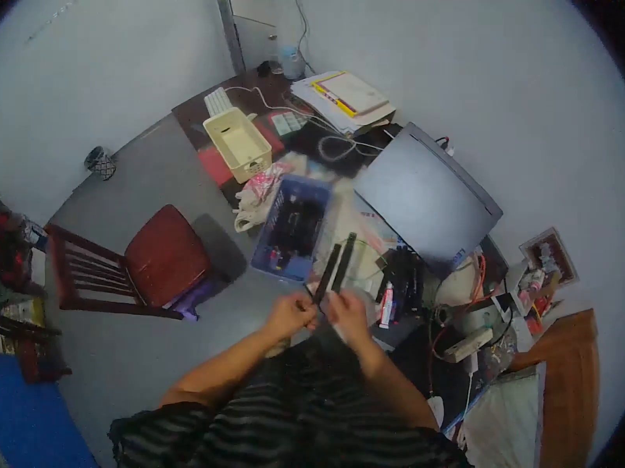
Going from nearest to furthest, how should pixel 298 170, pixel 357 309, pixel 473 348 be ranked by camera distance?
pixel 357 309
pixel 473 348
pixel 298 170

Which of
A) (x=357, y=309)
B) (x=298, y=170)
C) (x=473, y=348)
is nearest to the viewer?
(x=357, y=309)

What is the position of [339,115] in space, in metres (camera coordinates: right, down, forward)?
(0.093, -0.389, 0.721)

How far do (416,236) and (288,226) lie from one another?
1.092 ft

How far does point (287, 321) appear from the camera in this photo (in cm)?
38.9

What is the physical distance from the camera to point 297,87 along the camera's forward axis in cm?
76.6

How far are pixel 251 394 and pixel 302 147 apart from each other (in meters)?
0.715

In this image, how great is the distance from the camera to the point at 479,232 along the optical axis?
52.0 cm

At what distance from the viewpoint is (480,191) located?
0.509 meters

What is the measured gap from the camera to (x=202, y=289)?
3.989 feet

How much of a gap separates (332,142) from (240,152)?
11.60 inches

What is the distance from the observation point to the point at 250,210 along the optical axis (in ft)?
2.026

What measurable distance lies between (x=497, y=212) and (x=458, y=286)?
231 mm

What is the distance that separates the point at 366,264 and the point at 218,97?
938 mm

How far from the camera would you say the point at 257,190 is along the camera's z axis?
64.2cm

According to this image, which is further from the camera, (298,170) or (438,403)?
(298,170)

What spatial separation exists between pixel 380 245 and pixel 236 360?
1.468 feet

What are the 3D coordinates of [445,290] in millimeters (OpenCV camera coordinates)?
(359, 145, 563)

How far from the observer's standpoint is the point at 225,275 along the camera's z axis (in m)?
1.456

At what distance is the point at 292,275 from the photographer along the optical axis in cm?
56.3

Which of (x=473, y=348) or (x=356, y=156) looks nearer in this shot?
(x=473, y=348)

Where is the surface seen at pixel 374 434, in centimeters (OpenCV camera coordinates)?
(7.7, 22.7, 19.9)
